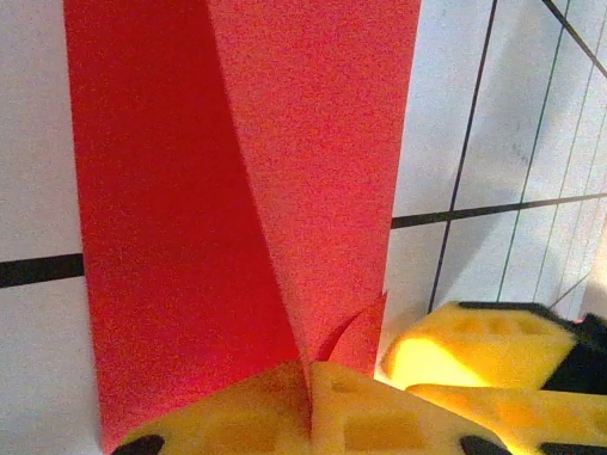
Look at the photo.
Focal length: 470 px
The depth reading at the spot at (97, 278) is 8 centimeters.
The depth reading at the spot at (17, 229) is 7 centimeters.
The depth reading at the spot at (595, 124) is 38 centimeters.
